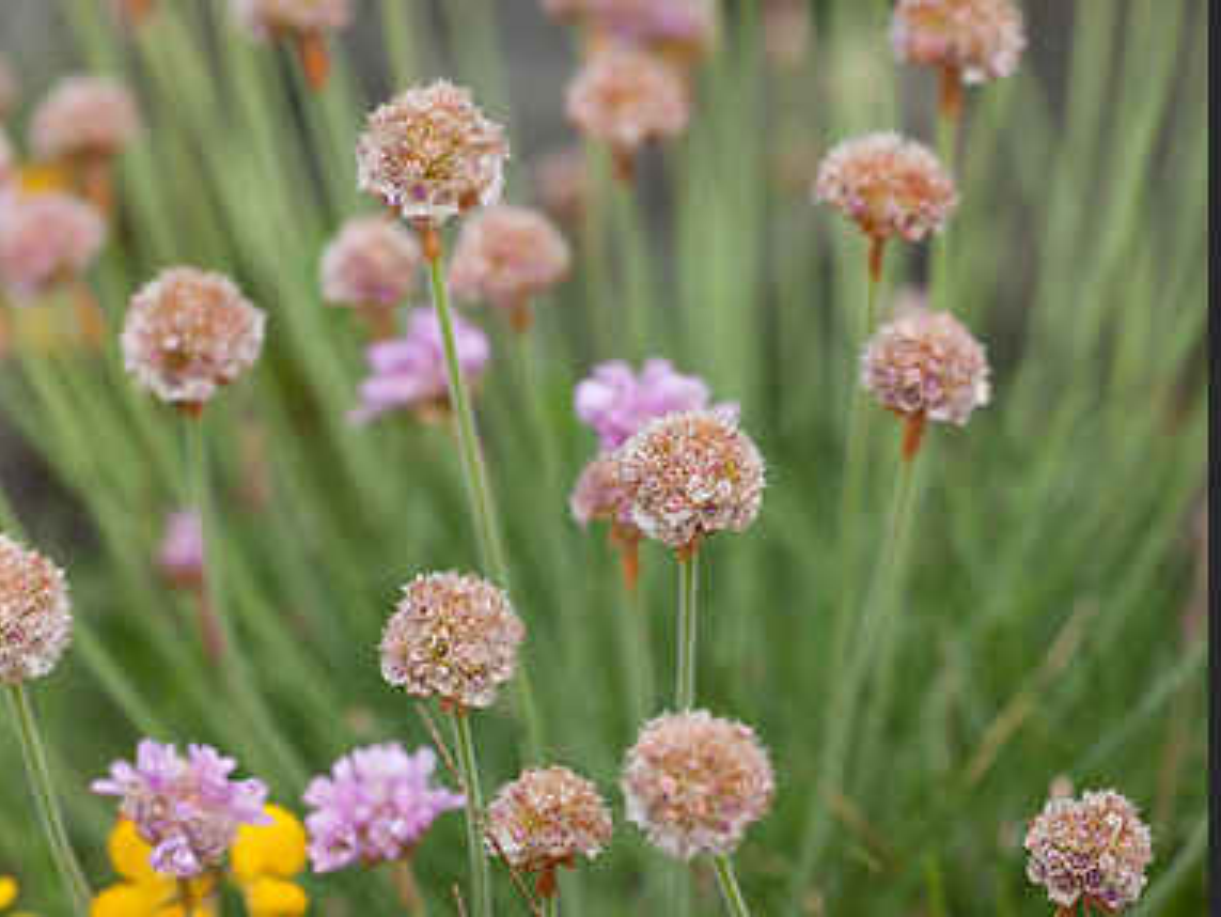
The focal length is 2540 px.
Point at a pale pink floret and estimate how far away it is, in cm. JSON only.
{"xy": [184, 803], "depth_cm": 30.5}
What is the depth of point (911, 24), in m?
0.367
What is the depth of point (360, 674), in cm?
46.7
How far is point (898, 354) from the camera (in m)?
0.328
